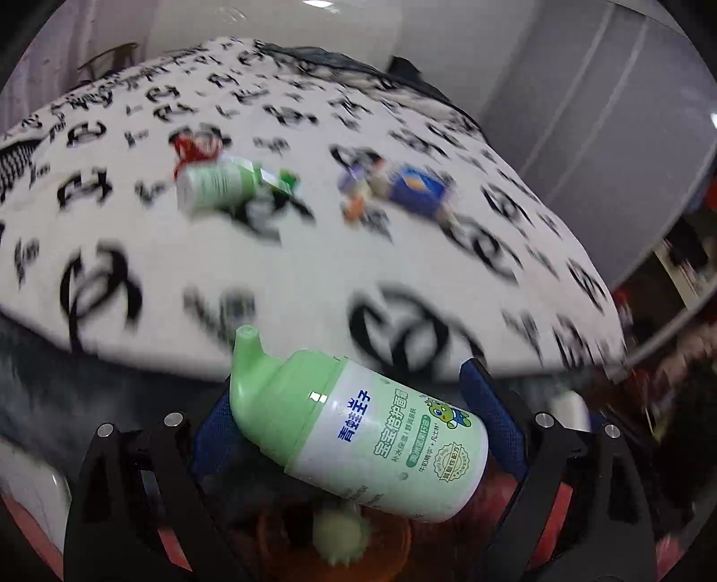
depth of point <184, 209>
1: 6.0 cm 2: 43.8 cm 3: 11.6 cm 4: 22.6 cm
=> 4
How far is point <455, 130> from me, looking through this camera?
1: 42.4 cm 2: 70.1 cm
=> 2
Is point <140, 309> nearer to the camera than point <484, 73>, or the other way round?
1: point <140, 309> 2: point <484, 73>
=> 1
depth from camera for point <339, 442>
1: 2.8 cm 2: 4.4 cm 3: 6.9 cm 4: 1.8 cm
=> 3
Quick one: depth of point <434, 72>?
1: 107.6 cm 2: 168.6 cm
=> 2
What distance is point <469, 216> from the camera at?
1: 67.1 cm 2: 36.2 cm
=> 2
